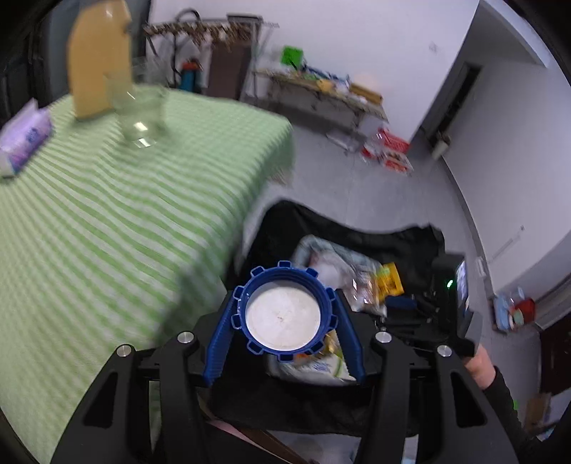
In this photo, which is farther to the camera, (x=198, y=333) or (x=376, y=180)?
(x=376, y=180)

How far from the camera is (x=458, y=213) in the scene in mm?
1875

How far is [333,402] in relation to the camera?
34.2 cm

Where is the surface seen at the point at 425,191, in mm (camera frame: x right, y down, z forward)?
(1500, -510, 1892)

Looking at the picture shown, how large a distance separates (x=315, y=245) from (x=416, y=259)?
0.275 m

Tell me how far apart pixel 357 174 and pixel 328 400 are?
65.90 inches

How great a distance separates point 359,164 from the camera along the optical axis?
1776 millimetres

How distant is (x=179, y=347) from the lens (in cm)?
6.7

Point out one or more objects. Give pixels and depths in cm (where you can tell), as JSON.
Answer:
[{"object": "glass", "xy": [141, 114]}, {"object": "black trash bag", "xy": [360, 243], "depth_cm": 57.6}, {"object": "green checked table", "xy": [107, 221], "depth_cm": 15.5}, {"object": "yellow jug", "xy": [98, 64]}, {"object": "white liner", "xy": [284, 318], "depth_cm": 10.6}, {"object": "tissue pack", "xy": [25, 139]}]

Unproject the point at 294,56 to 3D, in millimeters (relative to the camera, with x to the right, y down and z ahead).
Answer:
(120, -1746, 1545)

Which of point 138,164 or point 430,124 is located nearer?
point 138,164

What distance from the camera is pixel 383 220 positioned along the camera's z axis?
1.427 m

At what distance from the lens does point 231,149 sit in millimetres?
251

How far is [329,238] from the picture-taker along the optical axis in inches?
23.13

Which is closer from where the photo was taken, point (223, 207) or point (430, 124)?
point (223, 207)

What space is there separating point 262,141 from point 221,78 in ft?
6.907

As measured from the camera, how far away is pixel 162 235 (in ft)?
0.536

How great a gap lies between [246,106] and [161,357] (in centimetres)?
39.7
